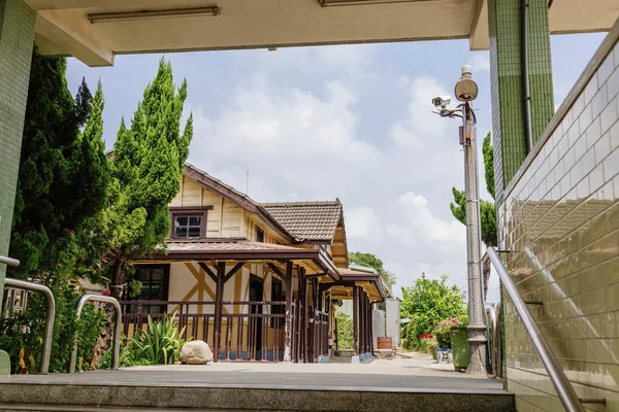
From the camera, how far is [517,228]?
3.62m

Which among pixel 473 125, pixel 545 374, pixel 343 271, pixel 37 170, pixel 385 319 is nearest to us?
pixel 545 374

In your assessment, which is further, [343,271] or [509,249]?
[343,271]

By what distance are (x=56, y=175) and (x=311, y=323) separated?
9735 mm

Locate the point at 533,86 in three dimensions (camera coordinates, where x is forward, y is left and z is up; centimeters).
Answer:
(443, -162, 87)

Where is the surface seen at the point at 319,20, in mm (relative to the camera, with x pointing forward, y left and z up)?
(6156, -98, 1865)

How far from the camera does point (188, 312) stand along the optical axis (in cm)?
1340

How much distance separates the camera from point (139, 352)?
10.1m

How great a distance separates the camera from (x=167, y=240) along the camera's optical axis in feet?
49.1

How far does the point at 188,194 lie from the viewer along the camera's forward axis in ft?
51.6

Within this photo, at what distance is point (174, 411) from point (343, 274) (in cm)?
1290

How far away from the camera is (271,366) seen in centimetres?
1031

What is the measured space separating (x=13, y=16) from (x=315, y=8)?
2689mm

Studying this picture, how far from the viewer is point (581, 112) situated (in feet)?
7.95

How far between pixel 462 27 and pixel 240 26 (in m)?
2.27

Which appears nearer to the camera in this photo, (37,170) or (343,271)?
(37,170)

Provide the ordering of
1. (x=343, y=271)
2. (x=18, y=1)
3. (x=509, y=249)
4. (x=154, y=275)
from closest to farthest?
(x=509, y=249), (x=18, y=1), (x=154, y=275), (x=343, y=271)

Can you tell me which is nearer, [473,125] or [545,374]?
[545,374]

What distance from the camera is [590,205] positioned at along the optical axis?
2246 mm

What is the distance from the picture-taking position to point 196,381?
4734mm

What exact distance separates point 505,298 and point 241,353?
10.1 m

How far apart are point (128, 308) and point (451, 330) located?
308 inches

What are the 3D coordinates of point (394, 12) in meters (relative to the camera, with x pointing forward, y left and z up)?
(6.02, -0.83, 1.90)
